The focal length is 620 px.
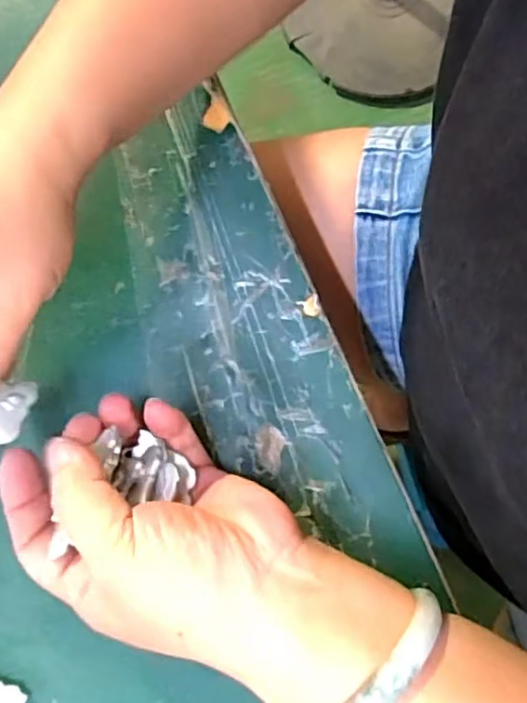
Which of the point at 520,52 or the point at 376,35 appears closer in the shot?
the point at 520,52

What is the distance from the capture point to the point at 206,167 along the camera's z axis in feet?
1.025

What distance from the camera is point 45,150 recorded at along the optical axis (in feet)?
0.734

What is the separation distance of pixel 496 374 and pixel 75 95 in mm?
180

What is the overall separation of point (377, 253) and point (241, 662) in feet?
0.894

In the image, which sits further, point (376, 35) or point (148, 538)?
point (376, 35)

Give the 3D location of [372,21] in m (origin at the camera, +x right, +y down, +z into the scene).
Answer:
(0.186, -0.564, 0.985)

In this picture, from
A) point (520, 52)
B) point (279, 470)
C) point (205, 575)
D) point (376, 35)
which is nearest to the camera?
point (520, 52)

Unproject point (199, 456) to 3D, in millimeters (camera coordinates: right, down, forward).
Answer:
(-27, 43, 287)

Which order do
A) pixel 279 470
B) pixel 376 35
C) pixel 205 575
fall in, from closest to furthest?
pixel 205 575 → pixel 279 470 → pixel 376 35

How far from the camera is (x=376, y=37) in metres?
0.977

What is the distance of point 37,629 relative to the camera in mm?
313

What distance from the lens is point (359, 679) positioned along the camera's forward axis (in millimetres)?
214

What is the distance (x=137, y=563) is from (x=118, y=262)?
15.1cm

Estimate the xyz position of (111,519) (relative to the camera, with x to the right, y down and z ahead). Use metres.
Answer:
(-0.051, 0.056, 0.230)

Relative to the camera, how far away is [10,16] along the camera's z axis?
12.97 inches

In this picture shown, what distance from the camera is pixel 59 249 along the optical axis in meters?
0.238

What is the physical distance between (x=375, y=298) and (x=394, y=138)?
0.390ft

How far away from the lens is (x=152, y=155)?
315mm

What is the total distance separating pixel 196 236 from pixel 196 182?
2.8 cm

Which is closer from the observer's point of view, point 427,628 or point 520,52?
point 520,52

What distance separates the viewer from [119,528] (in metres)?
0.228

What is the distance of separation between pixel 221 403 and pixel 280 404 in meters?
0.028
